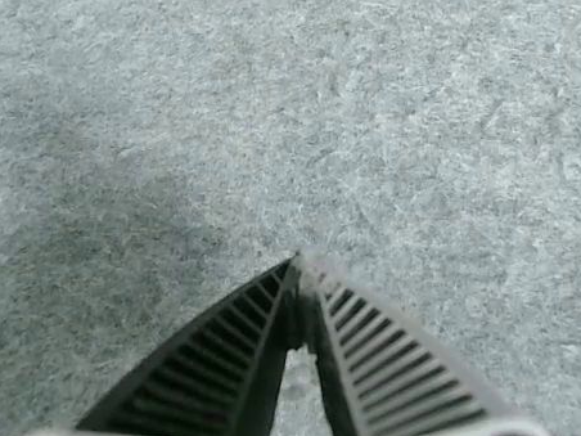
- Distance of the surface at column 543, row 39 from the lens in mm? Roughly is fine. Reply in plain English.
- The surface at column 543, row 39 has a depth from the camera of 246 mm.
- Estimate the real-world distance between the surface at column 543, row 39 and the surface at column 473, row 52. (Unit: mm) Roughly is fine. Reply in plain English.
- The direct distance between the surface at column 543, row 39 and the surface at column 473, row 52 works out to 32 mm.
- If I'm looking through this camera, how far away is the surface at column 176, row 260 in mm? Roughly is fine. Reply in plain English.
- The surface at column 176, row 260 appears at a camera distance of 219 mm.
- Is the surface at column 59, row 295 more in the foreground than the surface at column 196, row 70? Return a boolean.
- true
